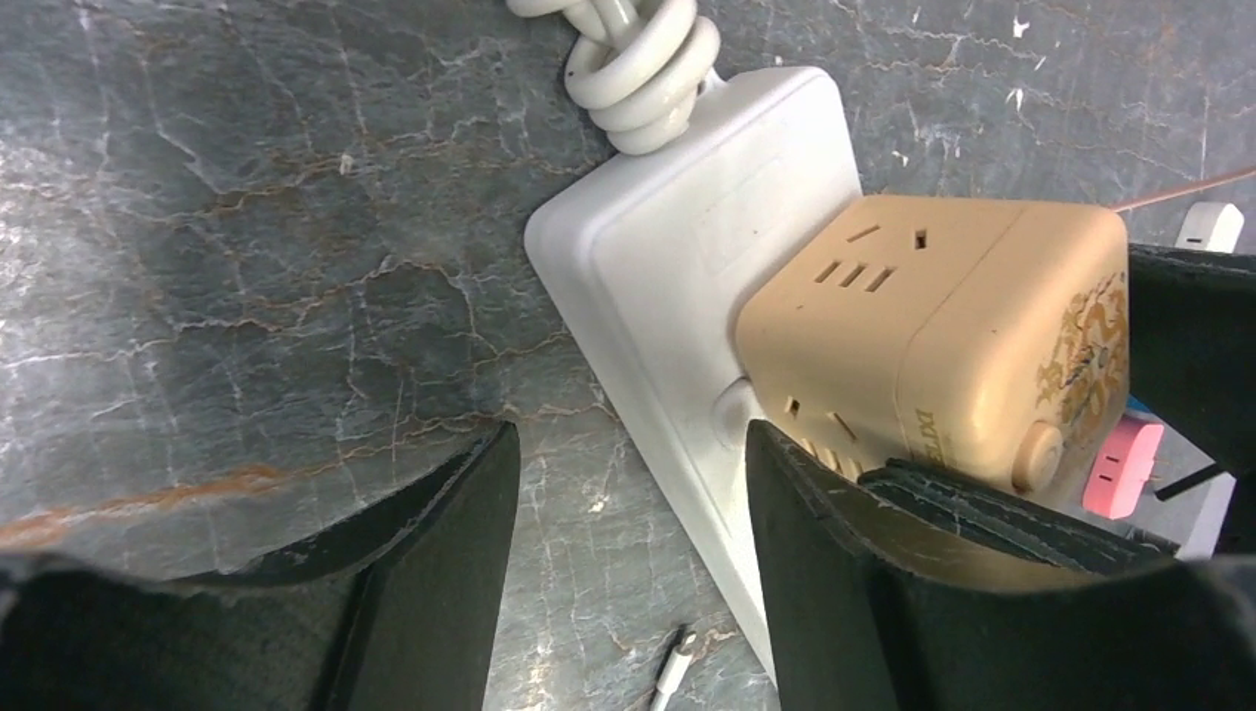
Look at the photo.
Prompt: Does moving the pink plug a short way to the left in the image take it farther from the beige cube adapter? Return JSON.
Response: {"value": "no"}

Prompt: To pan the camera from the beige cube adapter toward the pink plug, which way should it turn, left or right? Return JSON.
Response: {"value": "right"}

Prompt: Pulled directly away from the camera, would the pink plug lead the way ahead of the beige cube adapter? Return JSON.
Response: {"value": "yes"}

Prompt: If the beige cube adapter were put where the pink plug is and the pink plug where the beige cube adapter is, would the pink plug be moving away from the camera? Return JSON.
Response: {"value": "no"}

